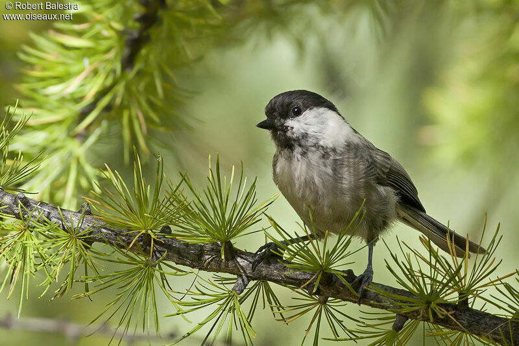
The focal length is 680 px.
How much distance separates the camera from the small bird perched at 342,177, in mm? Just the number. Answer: 250
